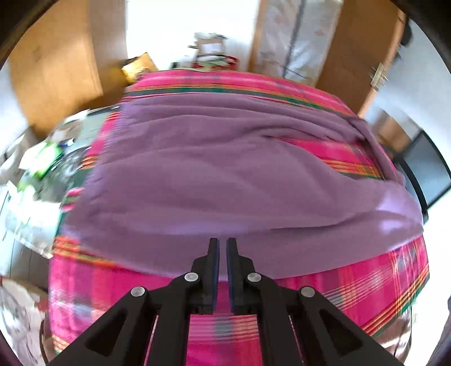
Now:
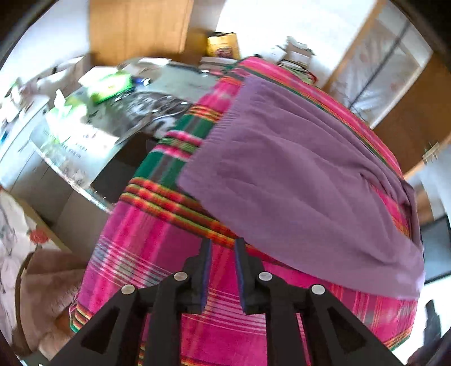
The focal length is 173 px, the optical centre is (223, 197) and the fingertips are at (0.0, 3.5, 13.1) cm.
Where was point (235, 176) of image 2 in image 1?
[97, 212]
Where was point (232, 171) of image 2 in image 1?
[95, 208]
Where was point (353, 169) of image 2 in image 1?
[249, 136]
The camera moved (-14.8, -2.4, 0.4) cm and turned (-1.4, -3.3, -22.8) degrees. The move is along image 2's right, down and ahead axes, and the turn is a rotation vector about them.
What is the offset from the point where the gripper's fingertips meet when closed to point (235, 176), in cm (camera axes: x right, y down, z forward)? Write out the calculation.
Match in image 1: (97, 212)
Lens distortion: too large to triangulate
Depth ~ 17.4 cm
Right of the camera = (x - centre x) * depth / focal length = (235 - 223) * 17.4 / 173 = 1.2 cm
Down from the camera = (y - centre y) * depth / focal length = (176 - 197) * 17.4 / 173 = -2.1 cm
From the fingertips = (right, down, depth) - fingertips = (1.2, -2.1, 17.4) - (0.0, 3.5, 13.1) = (1.2, -5.6, 4.3) cm
Between the fingers? no
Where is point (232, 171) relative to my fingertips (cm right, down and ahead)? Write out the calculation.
Match in image 1: (95, 208)
Lens distortion: too large to triangulate
Depth ~ 17.5 cm
Right of the camera = (x - centre x) * depth / focal length = (232 - 223) * 17.5 / 173 = 0.9 cm
Down from the camera = (y - centre y) * depth / focal length = (171 - 197) * 17.5 / 173 = -2.6 cm
From the fingertips = (right, down, depth) - fingertips = (0.9, -2.6, 17.5) - (0.0, 3.5, 13.1) = (0.9, -6.1, 4.4) cm
Between the fingers? no
